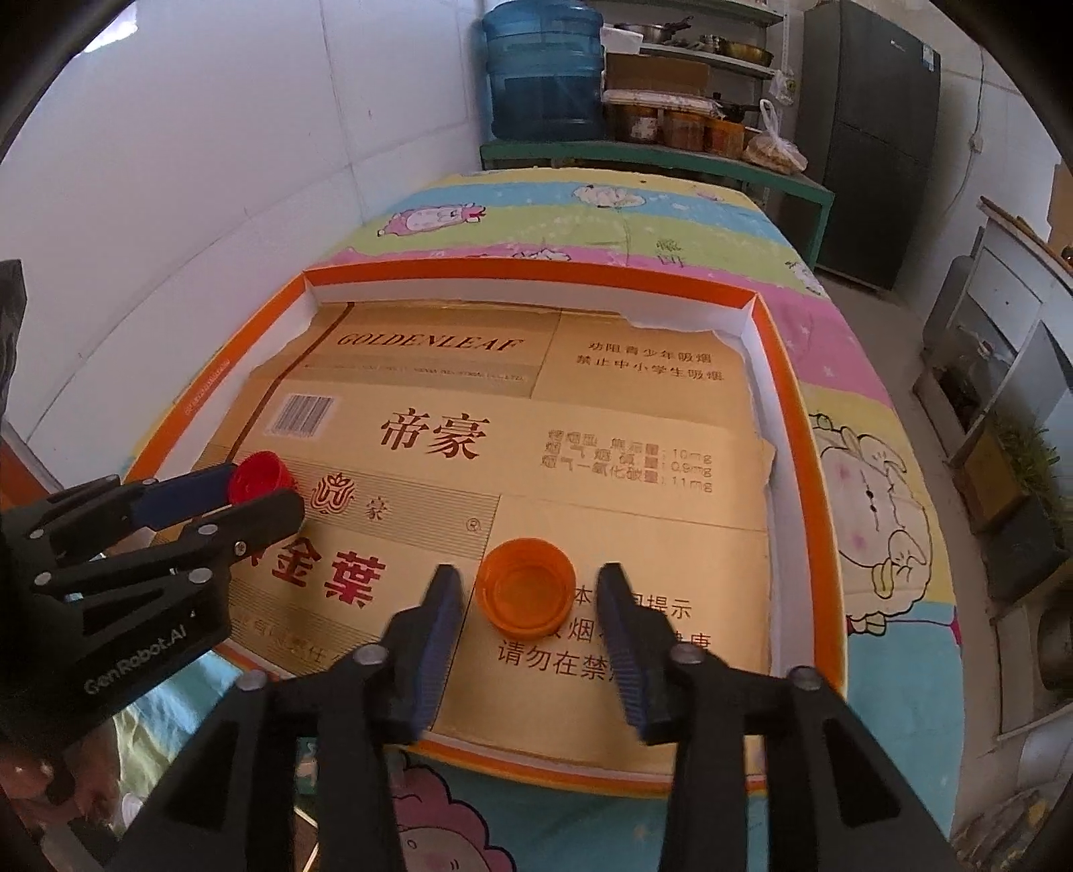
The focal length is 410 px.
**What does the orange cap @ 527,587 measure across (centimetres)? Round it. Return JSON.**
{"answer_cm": 3}

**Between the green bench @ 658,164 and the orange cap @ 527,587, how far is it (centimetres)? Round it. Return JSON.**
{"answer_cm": 93}

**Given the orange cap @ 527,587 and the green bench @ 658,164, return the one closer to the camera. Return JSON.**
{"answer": "orange cap"}

